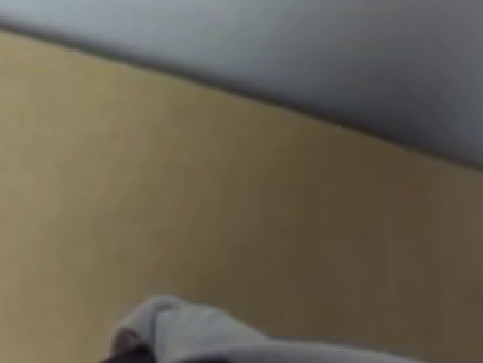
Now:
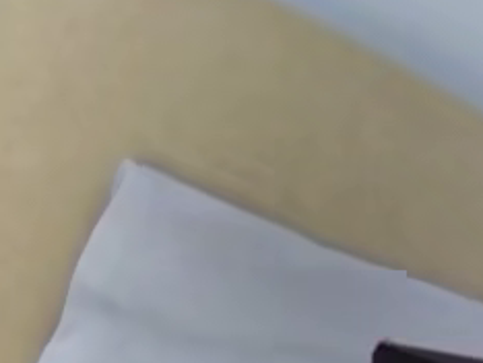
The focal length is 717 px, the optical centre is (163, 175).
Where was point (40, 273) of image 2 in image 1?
out of view
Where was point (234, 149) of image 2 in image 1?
out of view
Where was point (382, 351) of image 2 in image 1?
on the gripper
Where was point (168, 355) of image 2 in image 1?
out of view
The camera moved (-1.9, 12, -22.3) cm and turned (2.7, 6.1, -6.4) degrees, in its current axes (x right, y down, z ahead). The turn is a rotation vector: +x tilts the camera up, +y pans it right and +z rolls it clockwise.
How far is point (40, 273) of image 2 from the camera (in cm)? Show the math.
In image 1: out of view, so can't triangulate
Estimated depth ~ 29.6 cm
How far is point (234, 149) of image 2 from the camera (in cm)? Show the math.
In image 1: out of view, so can't triangulate
Estimated depth ~ 37.5 cm
